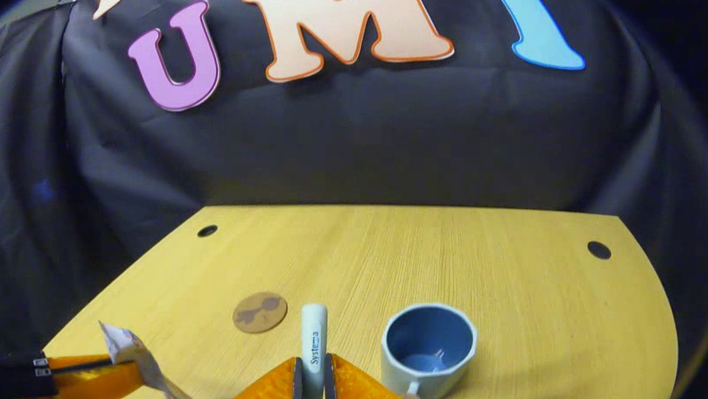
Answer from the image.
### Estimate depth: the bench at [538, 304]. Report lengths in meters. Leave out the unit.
0.309

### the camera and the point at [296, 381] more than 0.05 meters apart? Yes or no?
Yes.

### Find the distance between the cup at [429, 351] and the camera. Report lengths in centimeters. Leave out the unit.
25.5

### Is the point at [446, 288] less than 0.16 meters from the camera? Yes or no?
No.

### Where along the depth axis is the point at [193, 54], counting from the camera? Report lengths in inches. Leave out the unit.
20.7

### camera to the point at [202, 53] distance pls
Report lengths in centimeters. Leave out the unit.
52.8

